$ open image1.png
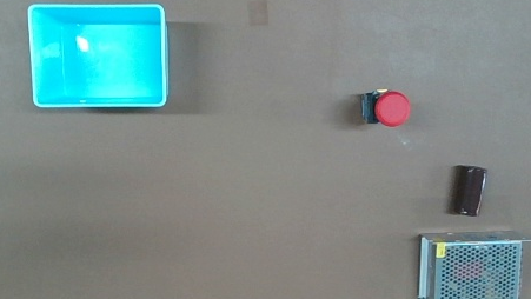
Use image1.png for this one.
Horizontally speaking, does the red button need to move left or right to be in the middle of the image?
Left.
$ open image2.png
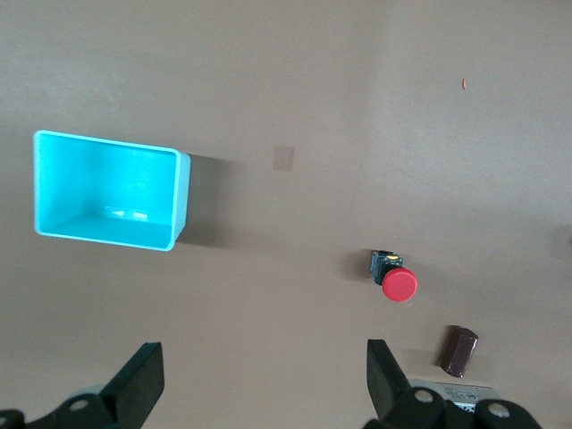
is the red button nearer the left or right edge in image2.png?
Right.
